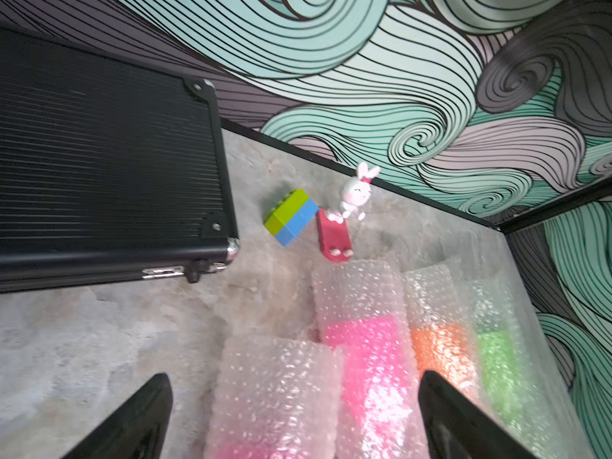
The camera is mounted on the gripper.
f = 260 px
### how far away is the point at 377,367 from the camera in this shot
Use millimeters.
Roughly 246 mm.

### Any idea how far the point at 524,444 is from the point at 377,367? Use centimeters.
About 34.6 cm apart.

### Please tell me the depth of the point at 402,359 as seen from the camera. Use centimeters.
Estimated at 26.0 cm.

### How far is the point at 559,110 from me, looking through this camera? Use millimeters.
Roughly 464 mm from the viewpoint.

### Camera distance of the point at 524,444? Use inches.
Close to 15.5 in.

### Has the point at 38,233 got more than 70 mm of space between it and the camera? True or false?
true

